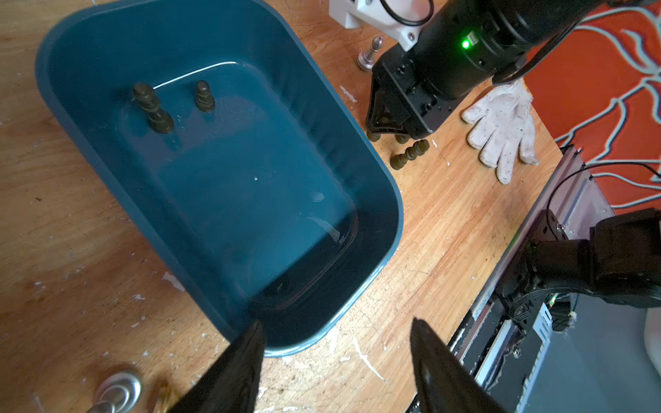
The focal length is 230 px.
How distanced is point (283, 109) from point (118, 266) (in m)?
0.19

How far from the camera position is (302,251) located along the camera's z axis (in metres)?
0.22

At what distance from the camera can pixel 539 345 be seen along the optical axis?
0.32 metres

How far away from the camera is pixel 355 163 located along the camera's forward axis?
221 mm

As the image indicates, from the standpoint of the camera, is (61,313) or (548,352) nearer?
(61,313)

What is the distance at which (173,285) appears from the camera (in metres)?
0.18

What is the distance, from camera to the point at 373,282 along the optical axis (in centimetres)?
24.8

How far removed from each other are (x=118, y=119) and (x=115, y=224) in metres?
0.08

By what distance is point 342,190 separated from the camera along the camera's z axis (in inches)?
9.91

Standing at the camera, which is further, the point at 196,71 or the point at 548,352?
the point at 548,352

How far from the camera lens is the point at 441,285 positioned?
282 mm

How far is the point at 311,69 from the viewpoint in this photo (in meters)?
0.20

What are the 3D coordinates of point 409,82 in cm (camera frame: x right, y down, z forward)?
(6.0, -8.8, 18.5)

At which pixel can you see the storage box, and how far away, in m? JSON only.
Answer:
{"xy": [314, 117], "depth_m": 0.228}

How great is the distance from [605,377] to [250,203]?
0.60 m

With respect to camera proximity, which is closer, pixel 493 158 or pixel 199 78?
pixel 199 78

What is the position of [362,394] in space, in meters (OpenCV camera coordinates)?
(0.027, 0.174, 0.220)

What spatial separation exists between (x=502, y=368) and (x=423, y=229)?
191 mm
